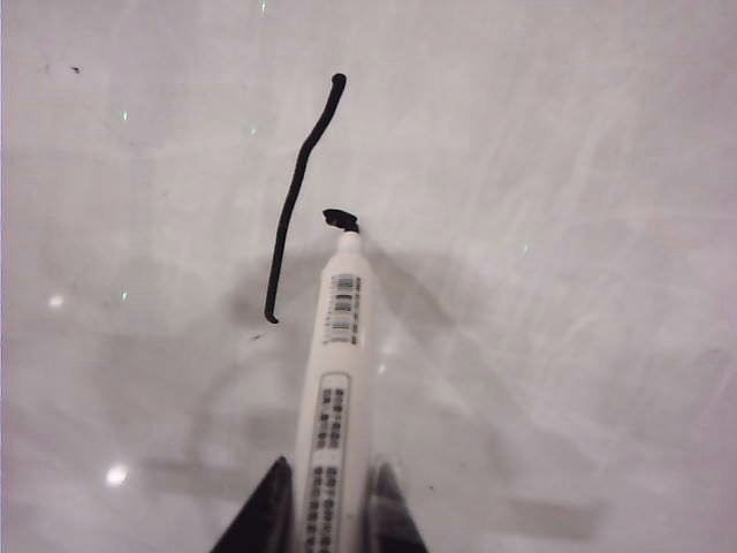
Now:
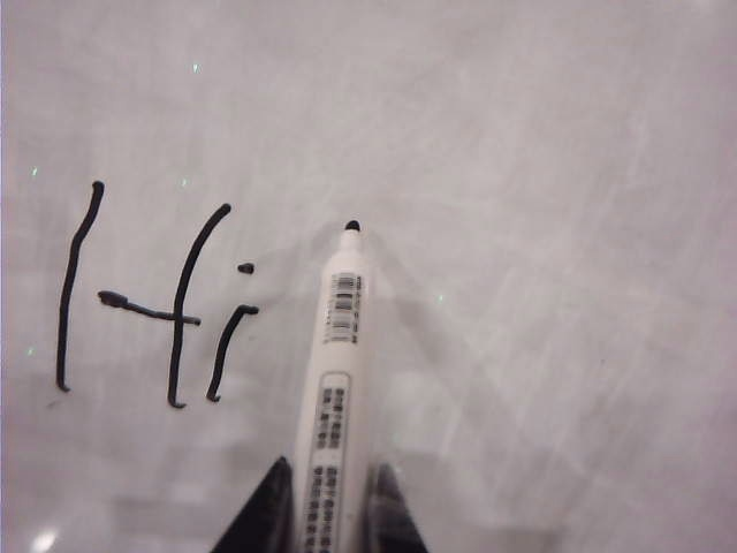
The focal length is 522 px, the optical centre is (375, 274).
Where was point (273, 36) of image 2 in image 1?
out of view
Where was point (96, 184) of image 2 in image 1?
[337, 77]
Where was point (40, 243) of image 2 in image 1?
[263, 152]
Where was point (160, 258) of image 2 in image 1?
[402, 168]
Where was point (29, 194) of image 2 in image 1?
[255, 91]
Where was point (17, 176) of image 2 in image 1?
[243, 69]
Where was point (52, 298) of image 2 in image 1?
[270, 218]
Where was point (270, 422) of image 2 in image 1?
[504, 361]
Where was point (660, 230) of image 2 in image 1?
out of view
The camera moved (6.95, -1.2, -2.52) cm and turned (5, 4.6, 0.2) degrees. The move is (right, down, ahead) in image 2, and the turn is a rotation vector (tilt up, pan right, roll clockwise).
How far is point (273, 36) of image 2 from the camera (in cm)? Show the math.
Match in image 1: out of view, so can't triangulate
Depth by eye ≈ 15.5 cm
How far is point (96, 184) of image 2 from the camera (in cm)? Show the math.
Match in image 1: (337, 77)
Lens distortion: small
Without the rotation = (337, 77) rotated by (-5, -4.6, -0.2) degrees = (296, 126)
Disparity in x = 296 − 96 = 200 px
Pixels from centre = 296 − 375 = -79 px
Depth = (focal length × move right − pixels from centre × move ahead) ÷ disparity = (522 × 6.95 − (-79) × (-2.52)) ÷ 200 = (3627.9 − 199.08) ÷ 200 = 3428.82 ÷ 200 = 17.1 cm
